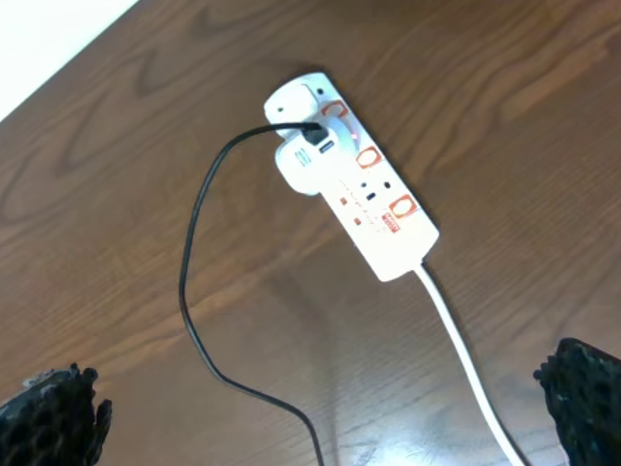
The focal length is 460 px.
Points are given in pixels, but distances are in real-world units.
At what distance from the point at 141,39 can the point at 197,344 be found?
34.2cm

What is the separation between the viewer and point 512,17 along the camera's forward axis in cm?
40.4

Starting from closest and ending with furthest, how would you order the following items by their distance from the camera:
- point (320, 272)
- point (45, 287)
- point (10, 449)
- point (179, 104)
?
point (10, 449), point (320, 272), point (179, 104), point (45, 287)

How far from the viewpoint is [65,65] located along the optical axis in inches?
20.87

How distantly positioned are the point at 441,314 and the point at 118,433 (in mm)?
363

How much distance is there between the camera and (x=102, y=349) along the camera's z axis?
0.496 metres

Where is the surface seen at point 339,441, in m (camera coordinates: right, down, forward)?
(0.027, 0.194, 0.423)

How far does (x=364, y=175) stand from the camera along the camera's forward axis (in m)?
0.405

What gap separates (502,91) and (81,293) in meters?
0.482

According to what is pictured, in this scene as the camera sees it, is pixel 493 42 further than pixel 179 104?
No

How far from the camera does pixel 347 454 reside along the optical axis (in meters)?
0.421

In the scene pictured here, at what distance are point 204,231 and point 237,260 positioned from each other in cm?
4.8

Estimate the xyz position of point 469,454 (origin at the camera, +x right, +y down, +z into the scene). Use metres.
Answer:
(0.137, 0.191, 0.393)

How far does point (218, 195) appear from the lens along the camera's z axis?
0.469 m

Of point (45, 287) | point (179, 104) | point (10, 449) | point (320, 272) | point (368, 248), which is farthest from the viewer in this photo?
point (45, 287)

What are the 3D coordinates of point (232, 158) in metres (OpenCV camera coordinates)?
(-0.080, -0.077, 0.467)

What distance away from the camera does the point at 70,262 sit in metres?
0.514

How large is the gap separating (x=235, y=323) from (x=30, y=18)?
0.379 metres

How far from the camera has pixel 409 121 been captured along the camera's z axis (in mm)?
423

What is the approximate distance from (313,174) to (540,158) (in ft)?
0.644

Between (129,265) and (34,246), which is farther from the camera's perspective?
(34,246)

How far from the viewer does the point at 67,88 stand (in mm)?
528

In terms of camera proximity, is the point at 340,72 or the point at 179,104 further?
the point at 179,104
